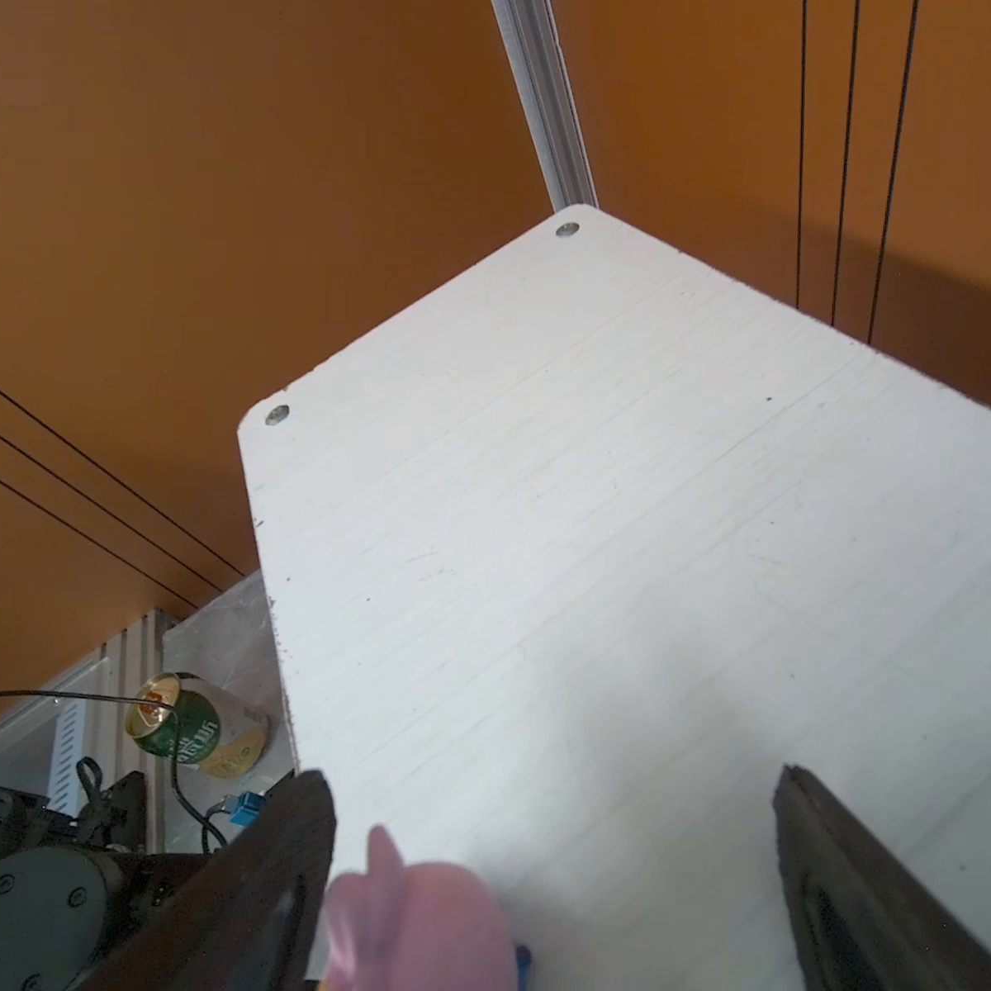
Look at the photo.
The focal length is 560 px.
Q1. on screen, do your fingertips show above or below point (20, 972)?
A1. The fingertips appear above point (20, 972) in the photo.

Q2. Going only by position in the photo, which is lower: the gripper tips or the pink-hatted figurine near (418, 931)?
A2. In the photo, the pink-hatted figurine near (418, 931) appears lower than the gripper tips.

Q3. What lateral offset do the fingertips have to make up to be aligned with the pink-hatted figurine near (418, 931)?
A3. It's 0.8 inches left.

